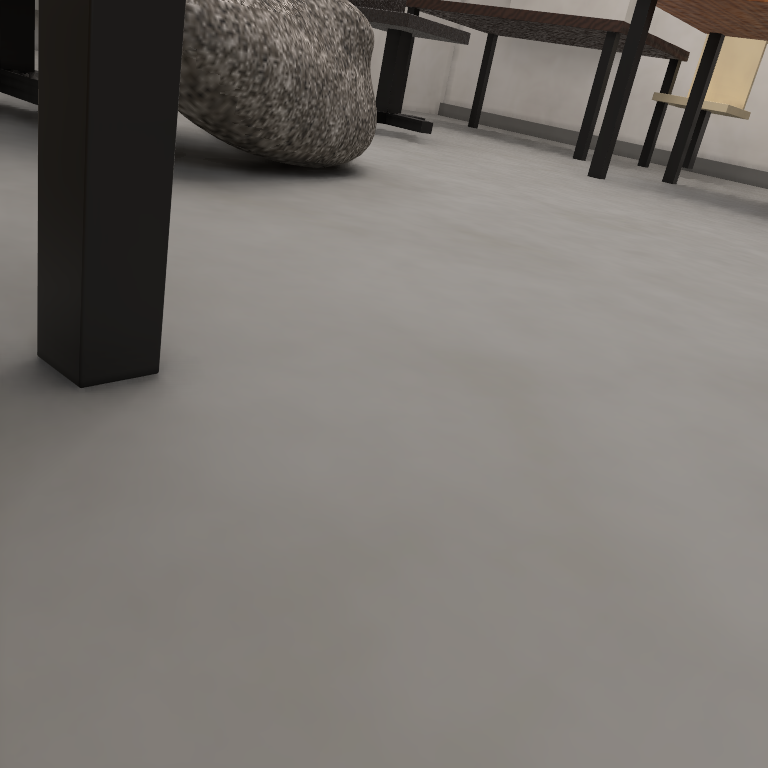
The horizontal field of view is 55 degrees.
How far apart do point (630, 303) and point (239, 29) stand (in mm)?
766

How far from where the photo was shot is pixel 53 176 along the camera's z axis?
1.476 feet

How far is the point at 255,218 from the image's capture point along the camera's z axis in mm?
1078

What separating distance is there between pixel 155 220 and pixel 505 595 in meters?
0.315

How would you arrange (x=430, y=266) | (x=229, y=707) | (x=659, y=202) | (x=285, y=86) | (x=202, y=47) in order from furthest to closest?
(x=659, y=202) → (x=285, y=86) → (x=202, y=47) → (x=430, y=266) → (x=229, y=707)

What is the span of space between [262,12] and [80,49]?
97.0 cm

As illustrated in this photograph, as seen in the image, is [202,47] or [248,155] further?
[248,155]

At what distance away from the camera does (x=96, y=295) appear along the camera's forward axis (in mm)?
460

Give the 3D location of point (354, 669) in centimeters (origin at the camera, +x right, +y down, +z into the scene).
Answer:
(-1.2, 11.6, 29.7)

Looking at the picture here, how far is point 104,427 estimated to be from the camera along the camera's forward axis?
43.9 cm

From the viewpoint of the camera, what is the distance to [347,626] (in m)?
0.320

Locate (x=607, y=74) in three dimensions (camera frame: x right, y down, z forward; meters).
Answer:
(1.283, -1.776, 4.190)

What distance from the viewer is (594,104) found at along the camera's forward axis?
4.239 metres

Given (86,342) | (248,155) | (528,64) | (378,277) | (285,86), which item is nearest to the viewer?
(86,342)

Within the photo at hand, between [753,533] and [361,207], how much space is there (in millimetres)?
1010

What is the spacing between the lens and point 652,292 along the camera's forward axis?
1119 mm

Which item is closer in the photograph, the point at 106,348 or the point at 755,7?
the point at 106,348

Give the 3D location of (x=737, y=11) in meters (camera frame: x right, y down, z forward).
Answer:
(1.420, -1.496, 2.932)

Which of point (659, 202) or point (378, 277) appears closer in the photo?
point (378, 277)

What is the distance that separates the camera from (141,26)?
41.6 centimetres

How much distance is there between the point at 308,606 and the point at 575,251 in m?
1.130

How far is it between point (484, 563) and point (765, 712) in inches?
5.49

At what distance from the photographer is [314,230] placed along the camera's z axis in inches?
42.41
